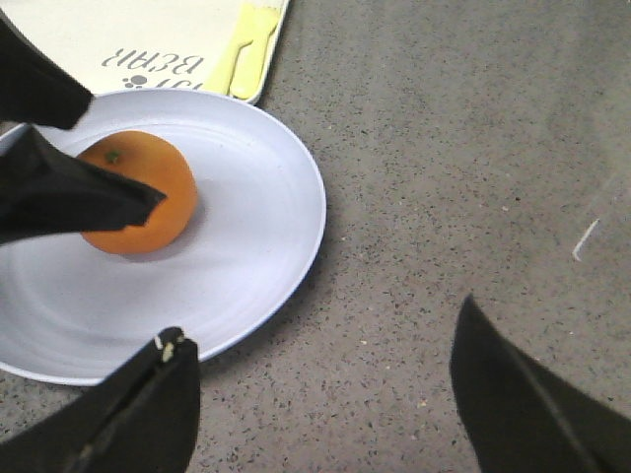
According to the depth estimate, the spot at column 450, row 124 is 39.9 centimetres from the camera.
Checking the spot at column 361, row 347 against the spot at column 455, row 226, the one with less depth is the spot at column 361, row 347.
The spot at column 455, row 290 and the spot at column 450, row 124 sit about 16.1 centimetres from each other.
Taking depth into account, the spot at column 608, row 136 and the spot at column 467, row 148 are 12.1 centimetres apart.
